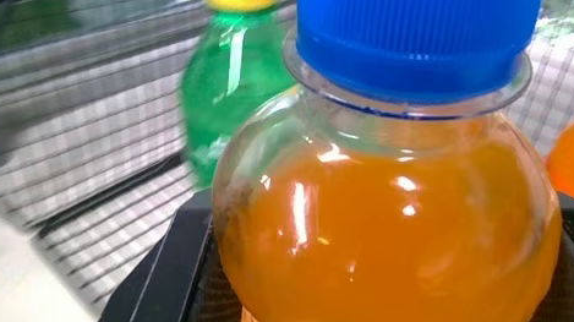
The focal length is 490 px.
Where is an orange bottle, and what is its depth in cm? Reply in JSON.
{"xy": [387, 212], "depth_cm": 6.3}
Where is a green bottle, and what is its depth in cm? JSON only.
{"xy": [235, 71], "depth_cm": 19.4}
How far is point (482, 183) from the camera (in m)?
0.06
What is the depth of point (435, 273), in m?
0.06
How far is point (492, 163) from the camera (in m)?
0.07
